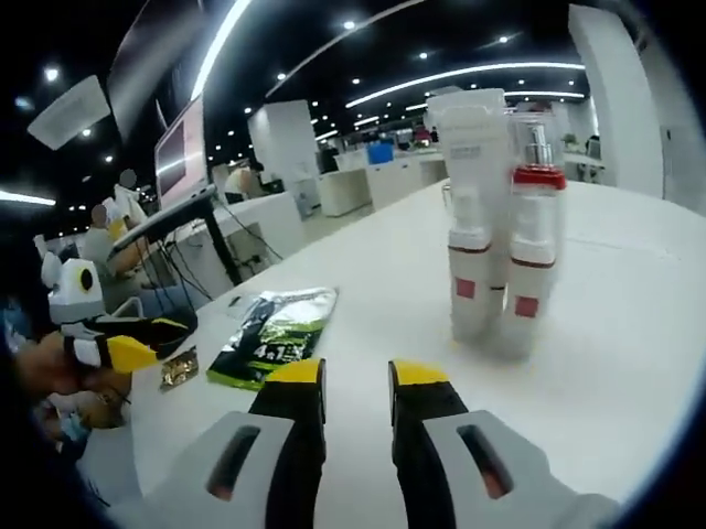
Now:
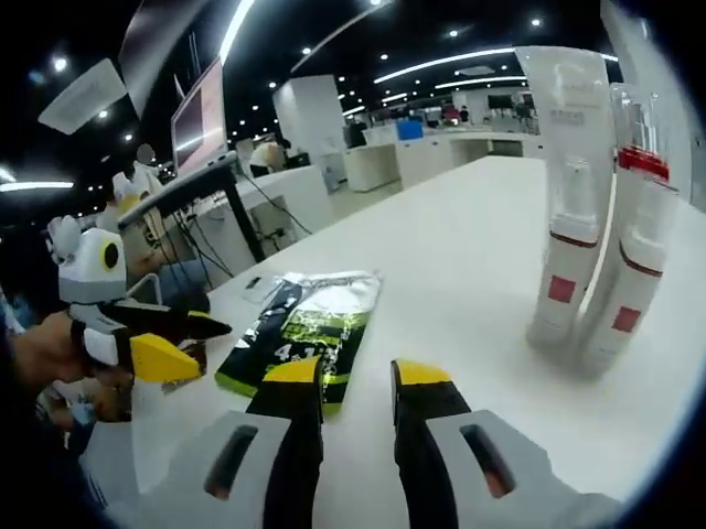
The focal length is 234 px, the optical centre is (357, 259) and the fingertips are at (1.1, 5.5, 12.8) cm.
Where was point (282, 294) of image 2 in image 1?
[259, 309]
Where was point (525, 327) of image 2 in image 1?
[453, 324]
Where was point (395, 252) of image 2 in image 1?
[352, 271]
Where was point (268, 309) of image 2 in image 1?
[248, 321]
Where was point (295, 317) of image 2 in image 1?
[268, 326]
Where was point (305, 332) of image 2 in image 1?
[276, 336]
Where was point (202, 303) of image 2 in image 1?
[181, 318]
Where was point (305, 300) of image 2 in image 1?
[276, 312]
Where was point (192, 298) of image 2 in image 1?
[173, 316]
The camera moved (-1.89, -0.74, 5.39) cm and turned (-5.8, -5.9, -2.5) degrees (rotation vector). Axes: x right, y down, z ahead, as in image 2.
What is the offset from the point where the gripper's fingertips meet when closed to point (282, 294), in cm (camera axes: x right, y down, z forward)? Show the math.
In image 1: (259, 309)
Lens distortion: too large to triangulate
Depth by eye ≈ 24.7 cm
Right of the camera ≈ -8.3 cm
Down from the camera ≈ 3.9 cm
Offset = (right, down, depth) - fingertips = (-8.3, 3.9, 24.7) - (1.1, 5.5, 12.8) = (-9.4, -1.6, 11.9) cm
Would closing now pinch that exact spot? no
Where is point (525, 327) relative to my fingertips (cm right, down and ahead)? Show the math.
In image 1: (453, 324)
Lens distortion: too large to triangulate
Depth by eye ≈ 13.3 cm
Right of the camera ≈ 12.3 cm
Down from the camera ≈ 5.0 cm
Offset = (right, down, depth) - fingertips = (12.3, 5.0, 13.3) - (1.1, 5.5, 12.8) = (11.2, -0.5, 0.5) cm
Would closing now pinch that exact spot? no
